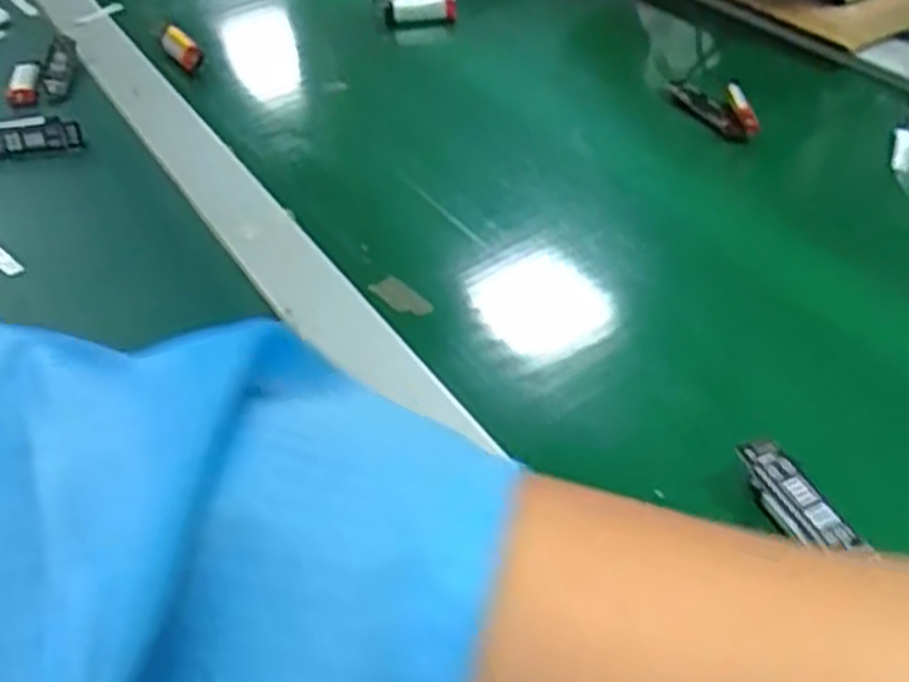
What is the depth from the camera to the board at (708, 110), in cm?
59.1
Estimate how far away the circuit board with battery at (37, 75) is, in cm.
66.3
